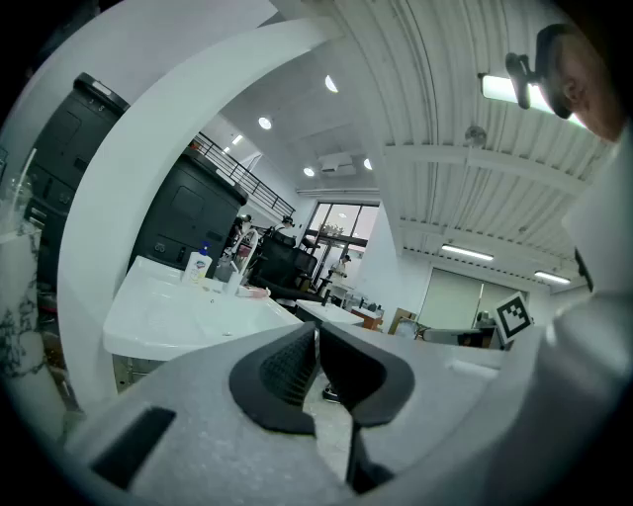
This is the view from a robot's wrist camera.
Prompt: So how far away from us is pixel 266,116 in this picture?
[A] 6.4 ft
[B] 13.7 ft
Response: B

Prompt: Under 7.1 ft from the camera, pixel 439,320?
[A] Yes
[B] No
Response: B

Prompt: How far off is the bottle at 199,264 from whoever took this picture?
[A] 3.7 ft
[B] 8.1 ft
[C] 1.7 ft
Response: C

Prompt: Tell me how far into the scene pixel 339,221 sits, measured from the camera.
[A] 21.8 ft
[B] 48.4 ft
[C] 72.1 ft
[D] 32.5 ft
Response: A

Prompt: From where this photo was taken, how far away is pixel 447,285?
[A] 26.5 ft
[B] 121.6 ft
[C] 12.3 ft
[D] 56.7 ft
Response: C

